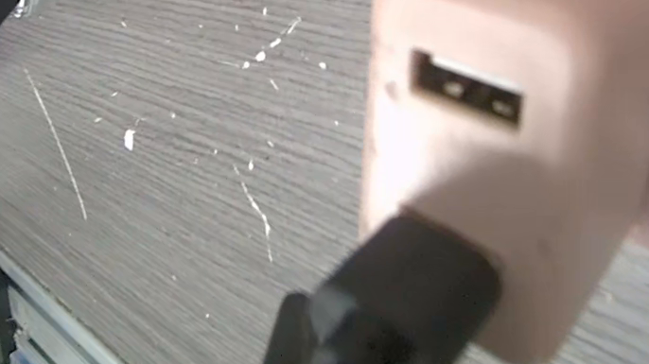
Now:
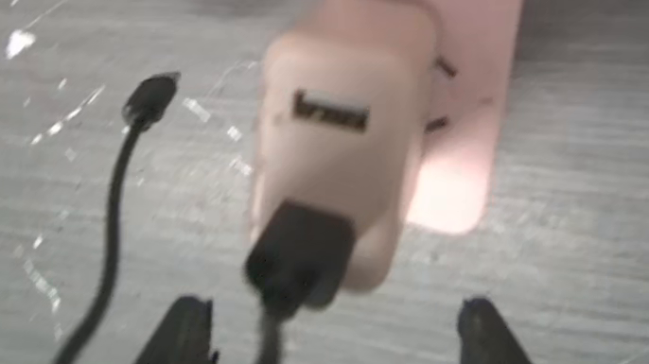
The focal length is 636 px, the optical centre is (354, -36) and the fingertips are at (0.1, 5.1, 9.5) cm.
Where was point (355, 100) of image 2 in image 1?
[503, 75]
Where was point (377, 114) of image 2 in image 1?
[537, 102]
